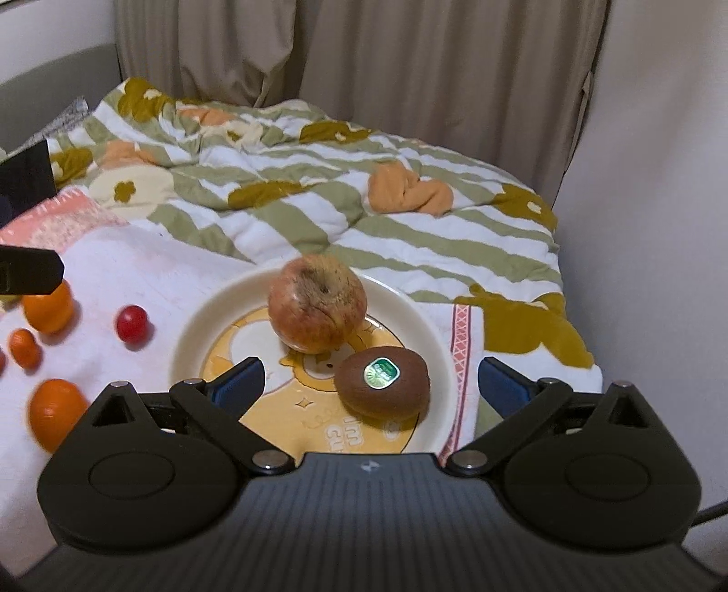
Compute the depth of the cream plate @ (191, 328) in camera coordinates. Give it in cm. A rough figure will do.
That's 22 cm.

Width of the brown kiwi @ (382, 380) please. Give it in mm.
62 mm wide.

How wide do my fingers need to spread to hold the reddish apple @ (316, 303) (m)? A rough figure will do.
Probably around 0.07 m.

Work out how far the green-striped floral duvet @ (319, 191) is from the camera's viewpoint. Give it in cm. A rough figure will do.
The depth is 71 cm.

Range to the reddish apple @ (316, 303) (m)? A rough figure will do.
About 0.22 m.

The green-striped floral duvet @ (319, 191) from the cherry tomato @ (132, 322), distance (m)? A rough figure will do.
Just about 0.54 m.

